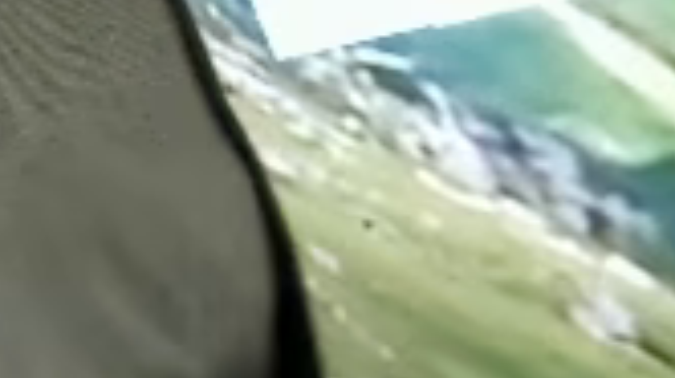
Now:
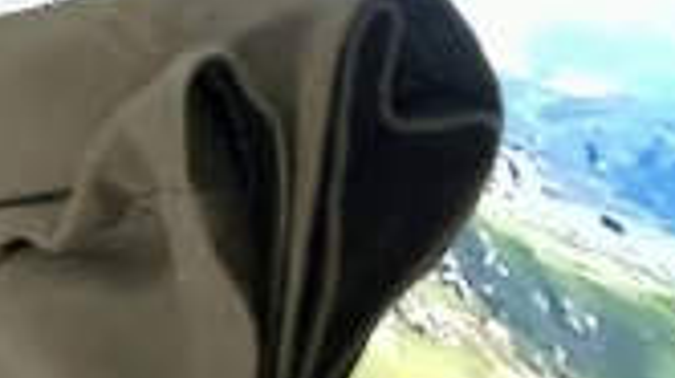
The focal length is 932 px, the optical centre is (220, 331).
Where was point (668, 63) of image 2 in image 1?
out of view
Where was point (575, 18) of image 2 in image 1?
out of view
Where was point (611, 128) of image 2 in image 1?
out of view
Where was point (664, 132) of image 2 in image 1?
out of view
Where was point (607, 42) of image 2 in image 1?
out of view
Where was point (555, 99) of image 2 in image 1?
out of view
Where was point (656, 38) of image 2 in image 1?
out of view
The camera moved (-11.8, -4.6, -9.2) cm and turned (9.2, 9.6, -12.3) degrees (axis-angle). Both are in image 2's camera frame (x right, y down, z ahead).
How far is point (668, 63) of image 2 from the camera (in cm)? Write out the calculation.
Same point in image 1: out of view, so can't triangulate
Depth: about 20.2 cm
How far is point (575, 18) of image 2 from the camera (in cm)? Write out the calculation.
Same point in image 1: out of view, so can't triangulate
Depth: about 20.9 cm
